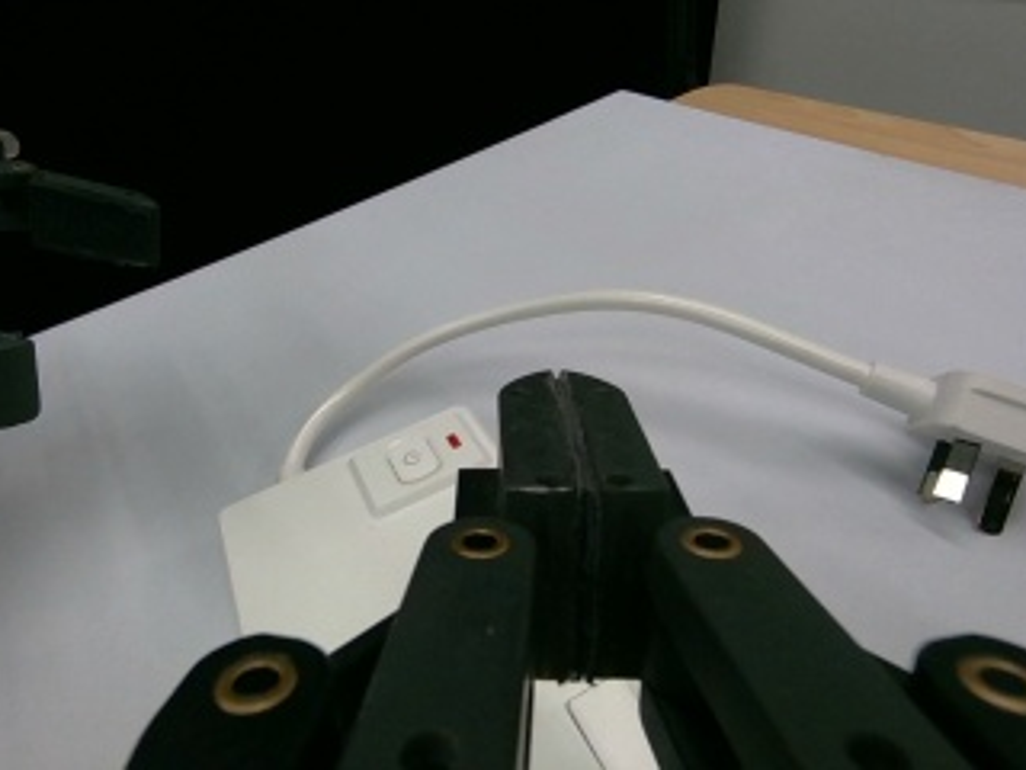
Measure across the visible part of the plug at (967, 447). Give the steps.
True span ~ 3.5 cm
Opposite edges: (949, 502), (990, 378)
Span in the image = sqrt((990 - 949)**2 + (502 - 378)**2) = 131 px
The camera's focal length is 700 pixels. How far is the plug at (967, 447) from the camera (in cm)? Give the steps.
Depth = focal length * true span / span in the image = 700 * 3.5 / 131 = 18.7 cm
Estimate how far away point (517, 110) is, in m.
1.131
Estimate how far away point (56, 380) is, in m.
0.331
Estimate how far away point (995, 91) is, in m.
1.155
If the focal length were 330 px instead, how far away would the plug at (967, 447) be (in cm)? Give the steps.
Depth = focal length * true span / span in the image = 330 * 3.5 / 131 = 8.8 cm
